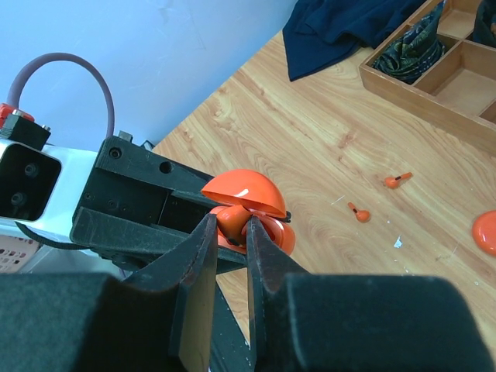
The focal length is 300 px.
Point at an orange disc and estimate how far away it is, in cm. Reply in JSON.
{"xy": [487, 231], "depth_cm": 30.2}
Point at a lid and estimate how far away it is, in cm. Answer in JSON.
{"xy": [246, 191], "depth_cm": 13.9}
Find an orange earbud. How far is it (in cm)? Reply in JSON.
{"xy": [233, 219], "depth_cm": 13.6}
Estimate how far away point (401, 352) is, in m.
0.029
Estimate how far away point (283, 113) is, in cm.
53.5
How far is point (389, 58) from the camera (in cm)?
39.9
